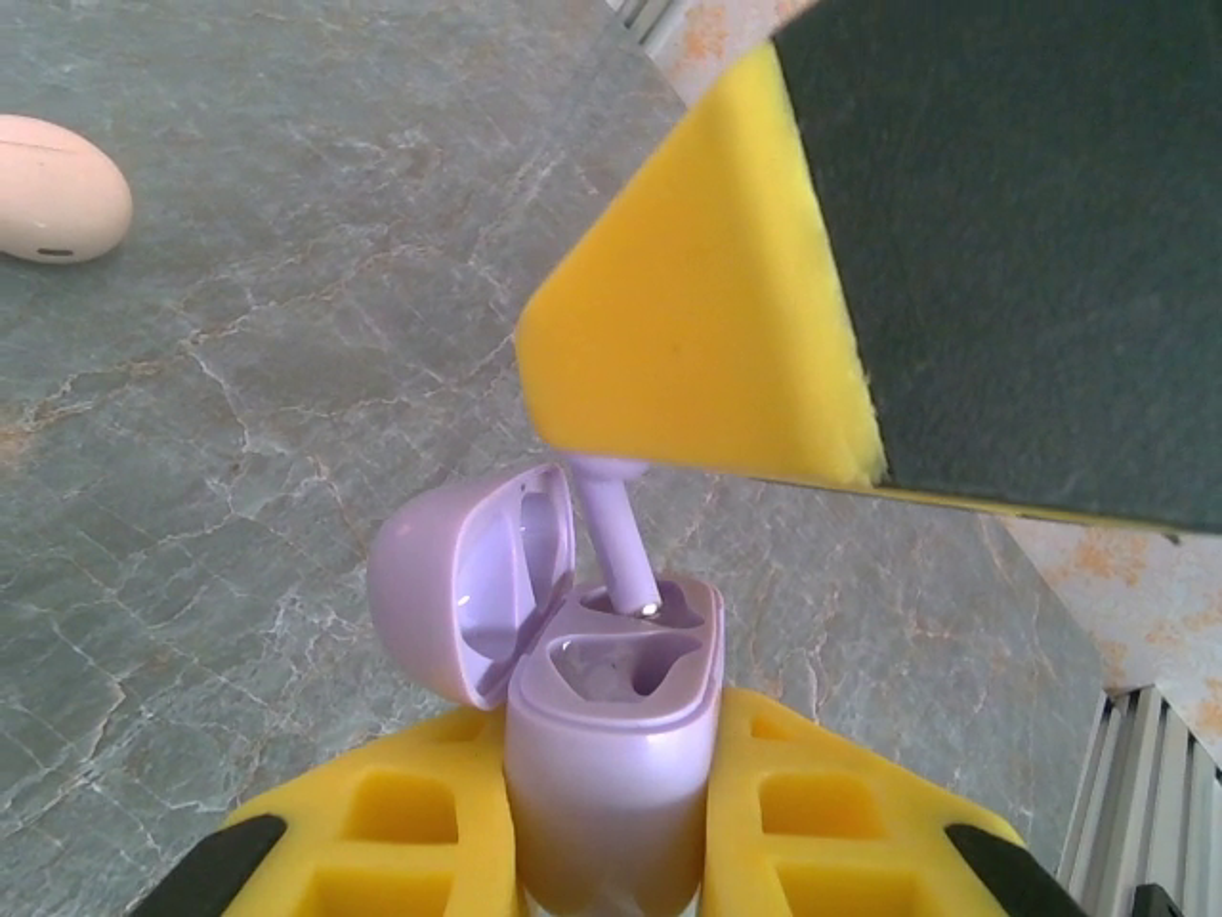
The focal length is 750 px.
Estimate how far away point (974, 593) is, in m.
0.487
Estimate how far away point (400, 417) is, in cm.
28.4
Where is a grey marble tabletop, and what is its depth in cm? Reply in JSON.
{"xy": [230, 419], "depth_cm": 24.2}
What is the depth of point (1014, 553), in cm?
56.3
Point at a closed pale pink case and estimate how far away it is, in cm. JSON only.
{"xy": [50, 184], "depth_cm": 22.6}
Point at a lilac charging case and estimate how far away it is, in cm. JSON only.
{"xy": [615, 803], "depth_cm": 6.5}
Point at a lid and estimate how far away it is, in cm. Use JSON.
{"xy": [449, 583], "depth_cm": 6.8}
